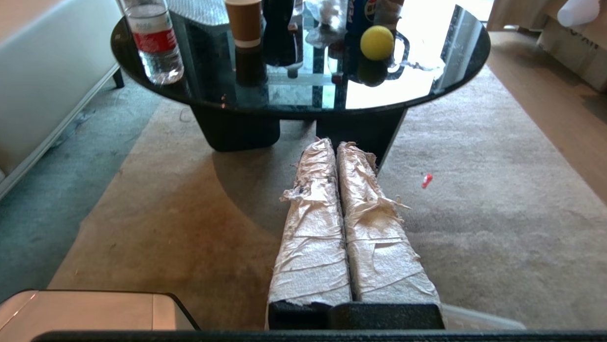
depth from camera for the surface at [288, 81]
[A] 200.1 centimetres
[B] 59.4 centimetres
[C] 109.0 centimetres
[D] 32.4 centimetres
B
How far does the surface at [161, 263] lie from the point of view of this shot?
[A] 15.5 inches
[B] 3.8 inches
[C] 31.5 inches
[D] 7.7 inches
C
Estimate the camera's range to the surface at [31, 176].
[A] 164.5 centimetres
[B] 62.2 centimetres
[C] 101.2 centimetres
C
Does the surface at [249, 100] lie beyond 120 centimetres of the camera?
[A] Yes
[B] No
B
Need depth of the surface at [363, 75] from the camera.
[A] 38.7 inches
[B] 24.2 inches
B
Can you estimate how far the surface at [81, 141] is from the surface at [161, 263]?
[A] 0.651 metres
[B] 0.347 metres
A
